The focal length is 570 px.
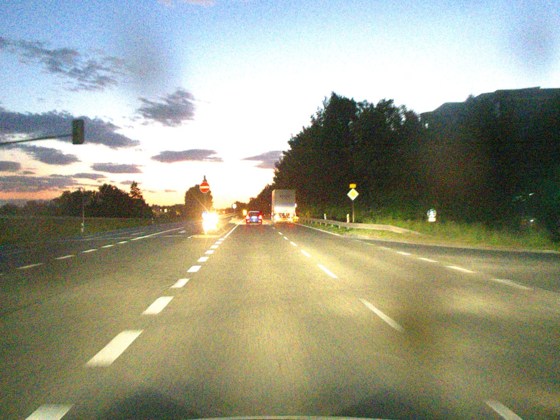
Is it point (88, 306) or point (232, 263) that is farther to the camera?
point (232, 263)

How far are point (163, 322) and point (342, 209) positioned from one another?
48.1 meters

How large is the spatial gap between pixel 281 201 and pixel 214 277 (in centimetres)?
5343

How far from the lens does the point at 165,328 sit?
791 cm

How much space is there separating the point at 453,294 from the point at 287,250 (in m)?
13.4

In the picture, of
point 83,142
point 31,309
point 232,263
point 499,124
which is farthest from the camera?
point 499,124

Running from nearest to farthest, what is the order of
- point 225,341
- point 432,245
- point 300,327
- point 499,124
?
point 225,341
point 300,327
point 432,245
point 499,124

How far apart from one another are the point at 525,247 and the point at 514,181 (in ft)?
86.3

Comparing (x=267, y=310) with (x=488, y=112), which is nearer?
(x=267, y=310)

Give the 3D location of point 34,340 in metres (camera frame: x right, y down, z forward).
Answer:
(-3.13, 1.58, 7.14)

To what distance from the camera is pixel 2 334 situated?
746 centimetres

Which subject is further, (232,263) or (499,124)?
(499,124)

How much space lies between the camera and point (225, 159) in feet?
106

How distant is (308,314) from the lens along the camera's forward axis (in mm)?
9085

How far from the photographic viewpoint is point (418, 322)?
838 centimetres

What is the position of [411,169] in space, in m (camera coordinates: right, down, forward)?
(9.47, -2.76, 41.08)

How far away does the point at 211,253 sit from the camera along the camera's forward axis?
22.2 metres

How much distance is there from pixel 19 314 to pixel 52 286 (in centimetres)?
378

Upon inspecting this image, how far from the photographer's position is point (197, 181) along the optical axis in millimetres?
32250

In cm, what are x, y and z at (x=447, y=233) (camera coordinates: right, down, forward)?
(843, 116, 2870)

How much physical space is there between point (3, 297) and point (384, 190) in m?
31.6

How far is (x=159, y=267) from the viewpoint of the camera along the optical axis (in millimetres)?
16648

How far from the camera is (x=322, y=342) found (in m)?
7.06
